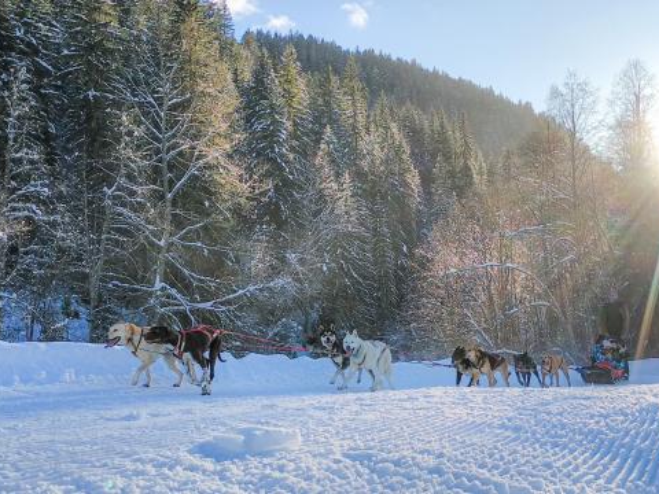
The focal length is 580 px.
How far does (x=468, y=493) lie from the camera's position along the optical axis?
3.65 meters

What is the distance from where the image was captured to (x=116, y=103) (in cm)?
2369

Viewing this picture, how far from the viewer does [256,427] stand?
521 cm

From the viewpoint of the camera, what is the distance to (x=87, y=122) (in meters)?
25.1

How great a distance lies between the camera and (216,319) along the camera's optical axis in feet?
69.0

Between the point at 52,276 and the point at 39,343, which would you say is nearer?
the point at 39,343

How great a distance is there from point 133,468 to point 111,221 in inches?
752

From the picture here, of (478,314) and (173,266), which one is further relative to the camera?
(478,314)

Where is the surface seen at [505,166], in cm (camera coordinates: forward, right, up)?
(4169, 1264, 576)

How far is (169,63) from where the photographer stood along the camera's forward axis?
811 inches

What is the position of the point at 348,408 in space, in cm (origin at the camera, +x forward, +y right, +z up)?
(684, 22, -190)

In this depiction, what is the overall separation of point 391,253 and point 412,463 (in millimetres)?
36492

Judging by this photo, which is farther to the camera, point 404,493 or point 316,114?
point 316,114

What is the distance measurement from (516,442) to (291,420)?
7.27 ft

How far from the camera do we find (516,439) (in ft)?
15.8

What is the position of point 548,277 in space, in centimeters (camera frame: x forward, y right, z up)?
(2780, 1045, -147)

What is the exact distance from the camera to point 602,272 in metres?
23.6

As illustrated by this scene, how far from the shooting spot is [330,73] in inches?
2327

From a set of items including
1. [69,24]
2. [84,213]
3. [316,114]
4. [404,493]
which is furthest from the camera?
[316,114]

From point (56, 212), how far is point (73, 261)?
7.28 ft

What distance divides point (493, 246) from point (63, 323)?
2265cm

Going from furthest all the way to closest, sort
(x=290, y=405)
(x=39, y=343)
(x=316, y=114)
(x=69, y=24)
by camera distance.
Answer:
(x=316, y=114), (x=69, y=24), (x=39, y=343), (x=290, y=405)

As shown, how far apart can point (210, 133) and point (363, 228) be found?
62.5 feet
